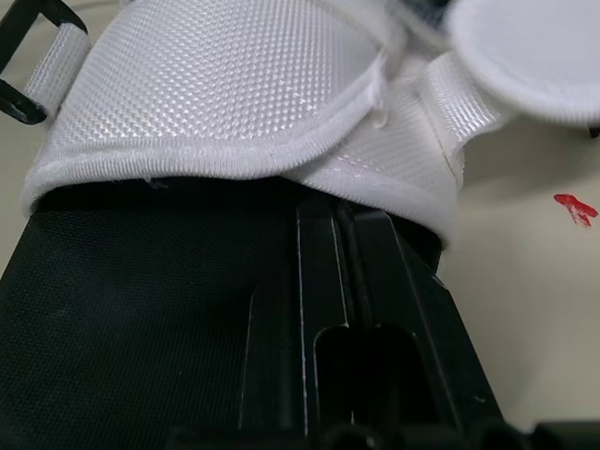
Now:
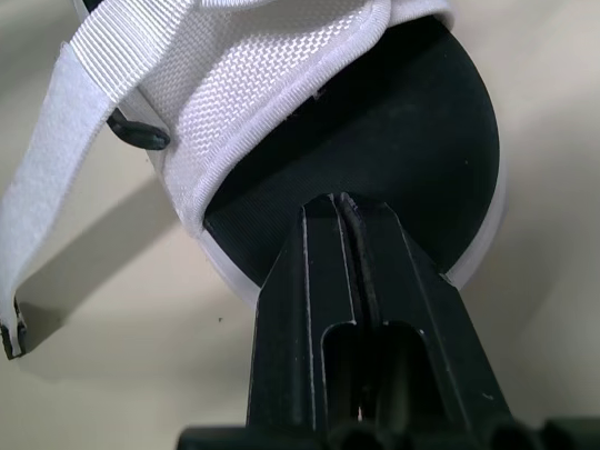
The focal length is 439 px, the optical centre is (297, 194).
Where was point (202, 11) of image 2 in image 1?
moved
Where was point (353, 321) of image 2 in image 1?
on the gripper
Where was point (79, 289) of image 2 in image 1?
out of view
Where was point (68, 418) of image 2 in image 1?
out of view
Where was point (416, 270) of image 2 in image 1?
on the gripper
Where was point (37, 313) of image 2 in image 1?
out of view
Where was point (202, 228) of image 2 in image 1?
moved
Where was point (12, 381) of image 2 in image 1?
out of view
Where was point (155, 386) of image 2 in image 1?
out of view
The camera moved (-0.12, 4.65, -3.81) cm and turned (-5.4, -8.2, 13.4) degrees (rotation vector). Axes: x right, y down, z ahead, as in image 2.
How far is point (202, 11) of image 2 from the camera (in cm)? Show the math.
Same point in image 1: it moved, so can't triangulate
Depth ≈ 9.0 cm
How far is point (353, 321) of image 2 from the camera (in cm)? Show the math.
Same point in image 1: it moves with the camera, so can't triangulate
Depth ≈ 6.0 cm
